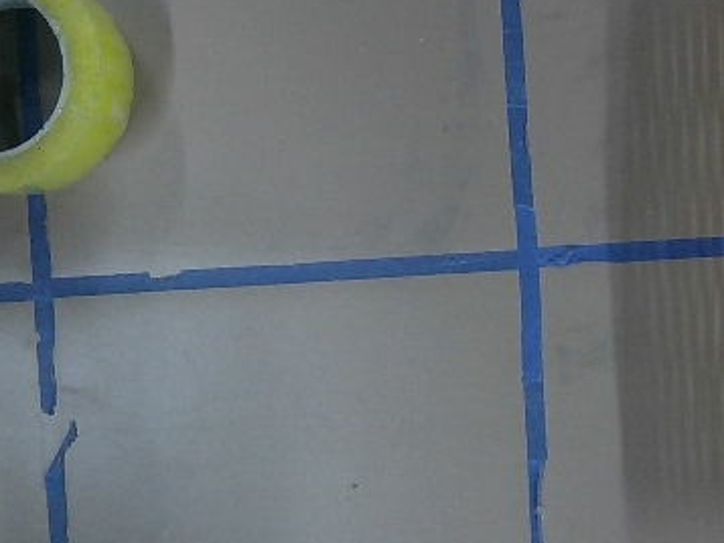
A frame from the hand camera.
**Question:** Estimate how far the point at (x=432, y=193) lies from the point at (x=78, y=112) in the physical scene. [cm]
**Answer:** 17.1

**Question:** Tell me if the point at (x=560, y=94) is nearer to the camera than 70 cm. Answer yes or no.
**Answer:** Yes.

**Question:** depth from camera for the point at (x=355, y=513)
[cm]
**Answer:** 48.4

**Question:** how far away is the point at (x=203, y=464) from the point at (x=560, y=94)
[cm]
**Answer:** 26.1

**Question:** I want to know how far the point at (x=432, y=193) is from the camera. [cm]
**Answer:** 46.8

